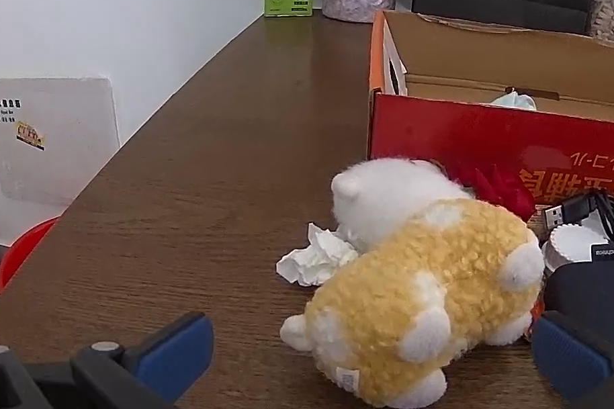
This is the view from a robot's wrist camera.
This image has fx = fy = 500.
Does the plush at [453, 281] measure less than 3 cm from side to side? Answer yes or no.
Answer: no
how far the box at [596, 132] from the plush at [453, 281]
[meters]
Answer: 0.145 m
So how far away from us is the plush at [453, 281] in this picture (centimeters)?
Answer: 18.0 cm
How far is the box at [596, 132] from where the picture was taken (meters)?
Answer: 0.265 m
